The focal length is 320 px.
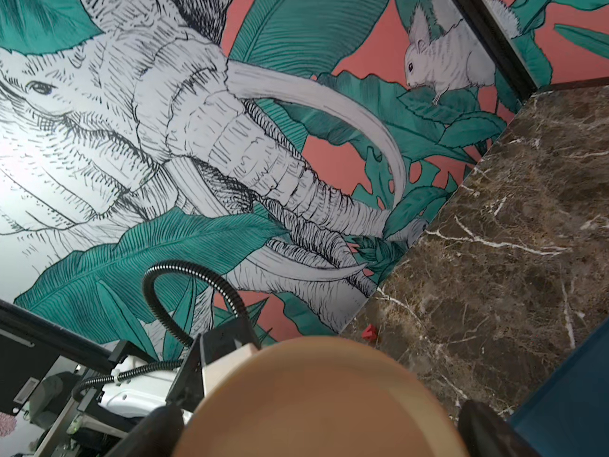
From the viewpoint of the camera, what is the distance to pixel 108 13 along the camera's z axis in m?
0.535

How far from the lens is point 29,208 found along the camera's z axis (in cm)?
58.7

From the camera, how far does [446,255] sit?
1.959 ft

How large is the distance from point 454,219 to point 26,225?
0.815m

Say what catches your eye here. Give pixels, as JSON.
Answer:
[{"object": "lid", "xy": [318, 438]}]

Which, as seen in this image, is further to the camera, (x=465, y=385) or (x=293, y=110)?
(x=293, y=110)

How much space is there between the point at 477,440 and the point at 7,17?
0.755 meters

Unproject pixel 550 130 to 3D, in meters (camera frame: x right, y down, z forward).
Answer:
(0.452, -0.167, 0.568)

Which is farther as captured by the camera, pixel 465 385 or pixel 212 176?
pixel 212 176

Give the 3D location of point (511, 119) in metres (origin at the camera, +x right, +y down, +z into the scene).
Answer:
(0.478, -0.232, 0.719)

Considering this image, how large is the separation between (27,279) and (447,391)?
771 mm

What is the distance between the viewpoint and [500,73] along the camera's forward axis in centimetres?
68.9

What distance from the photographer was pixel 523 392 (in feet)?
1.208

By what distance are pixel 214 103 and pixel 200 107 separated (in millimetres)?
24

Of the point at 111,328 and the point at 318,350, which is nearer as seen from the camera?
the point at 318,350

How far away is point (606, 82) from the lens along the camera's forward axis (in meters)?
0.538

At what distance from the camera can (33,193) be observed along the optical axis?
22.94 inches

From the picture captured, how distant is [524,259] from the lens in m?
0.465
